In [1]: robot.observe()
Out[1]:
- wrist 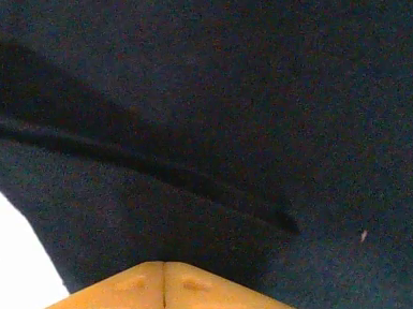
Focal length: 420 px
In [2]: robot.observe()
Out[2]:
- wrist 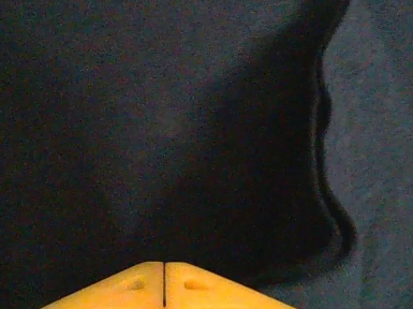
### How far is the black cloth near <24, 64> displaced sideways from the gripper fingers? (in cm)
left: 3.3 cm

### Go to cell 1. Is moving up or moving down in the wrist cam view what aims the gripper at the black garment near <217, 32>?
up

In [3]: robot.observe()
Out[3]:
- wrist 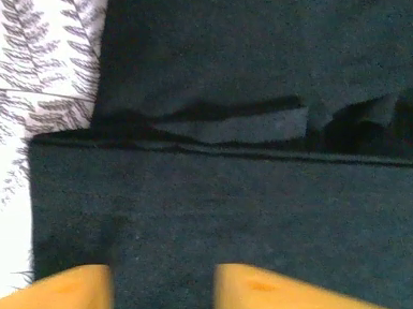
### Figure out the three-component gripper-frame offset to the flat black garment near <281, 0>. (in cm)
right: 5.0 cm; up: 4.5 cm; forward: 11.0 cm

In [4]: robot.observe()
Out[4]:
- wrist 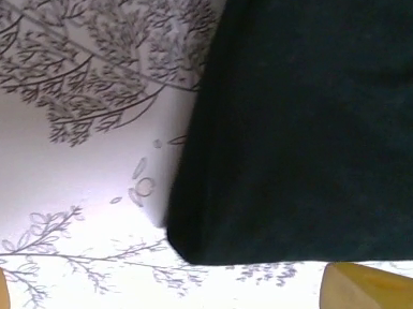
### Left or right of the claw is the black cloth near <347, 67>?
right

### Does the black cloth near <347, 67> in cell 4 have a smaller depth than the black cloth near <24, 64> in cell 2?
no

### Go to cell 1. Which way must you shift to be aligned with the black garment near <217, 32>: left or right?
right

